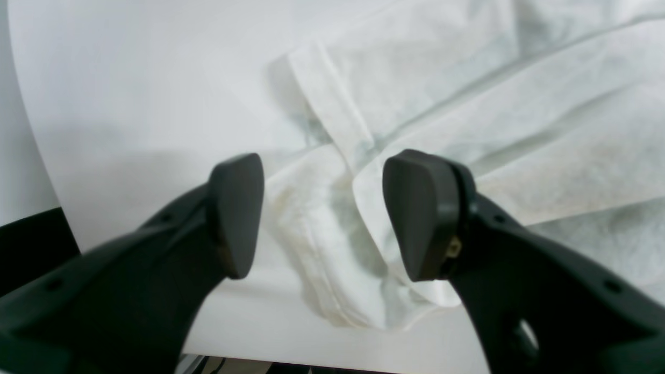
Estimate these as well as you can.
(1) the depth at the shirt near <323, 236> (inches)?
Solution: 7.4 in
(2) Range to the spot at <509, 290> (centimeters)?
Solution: 6.7 cm
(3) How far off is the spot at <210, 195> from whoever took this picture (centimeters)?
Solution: 8.3 cm
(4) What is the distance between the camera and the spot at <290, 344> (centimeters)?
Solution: 23.4 cm
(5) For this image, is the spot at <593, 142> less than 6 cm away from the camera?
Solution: no
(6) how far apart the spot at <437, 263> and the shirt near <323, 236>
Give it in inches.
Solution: 4.4 in
